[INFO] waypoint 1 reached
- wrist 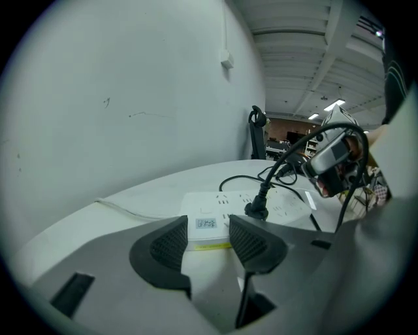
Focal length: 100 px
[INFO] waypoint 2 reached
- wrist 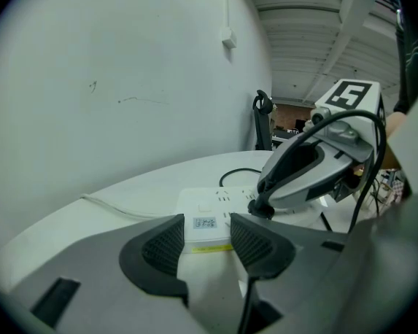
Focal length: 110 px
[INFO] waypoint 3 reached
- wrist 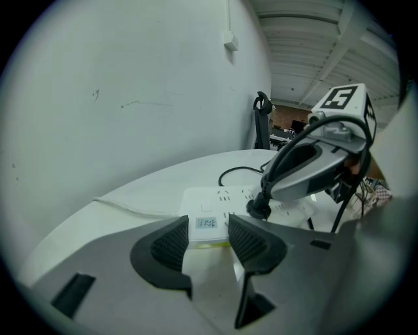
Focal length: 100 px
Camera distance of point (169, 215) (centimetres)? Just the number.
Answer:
15.1
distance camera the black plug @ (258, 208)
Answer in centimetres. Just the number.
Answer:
12.6
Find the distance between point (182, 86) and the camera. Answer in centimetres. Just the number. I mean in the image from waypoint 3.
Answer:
25.8
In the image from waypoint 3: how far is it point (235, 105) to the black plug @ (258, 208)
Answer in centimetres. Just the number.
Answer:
64.0
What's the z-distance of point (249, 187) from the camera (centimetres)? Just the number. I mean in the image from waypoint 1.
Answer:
26.1
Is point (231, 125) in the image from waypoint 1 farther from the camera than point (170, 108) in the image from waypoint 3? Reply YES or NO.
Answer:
YES.
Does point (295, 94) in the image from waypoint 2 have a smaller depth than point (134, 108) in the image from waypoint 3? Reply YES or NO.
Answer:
NO.
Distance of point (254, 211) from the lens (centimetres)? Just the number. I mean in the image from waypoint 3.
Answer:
12.8
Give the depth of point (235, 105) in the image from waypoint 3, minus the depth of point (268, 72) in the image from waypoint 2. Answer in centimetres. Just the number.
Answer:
-71.6
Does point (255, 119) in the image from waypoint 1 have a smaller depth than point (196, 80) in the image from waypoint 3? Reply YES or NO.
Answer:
NO.
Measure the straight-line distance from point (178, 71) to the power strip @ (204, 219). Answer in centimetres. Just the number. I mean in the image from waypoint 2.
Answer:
39.7
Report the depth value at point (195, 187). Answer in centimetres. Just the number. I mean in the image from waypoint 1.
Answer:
25.5
